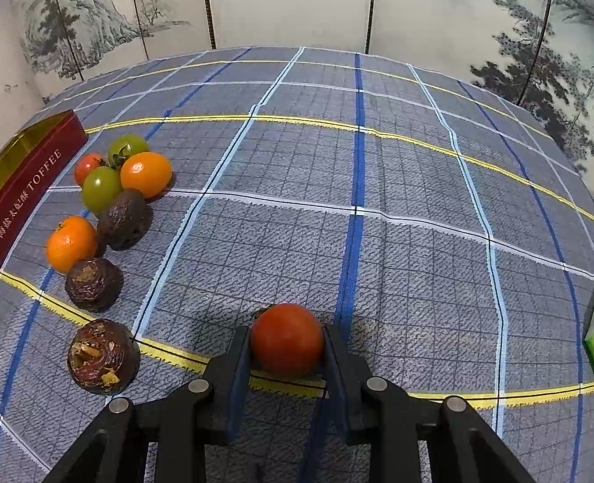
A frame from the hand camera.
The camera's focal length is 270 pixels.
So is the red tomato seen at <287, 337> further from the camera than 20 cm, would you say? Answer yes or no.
no

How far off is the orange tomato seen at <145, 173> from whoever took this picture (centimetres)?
16.0

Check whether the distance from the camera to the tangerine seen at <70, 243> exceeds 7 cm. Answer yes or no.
yes

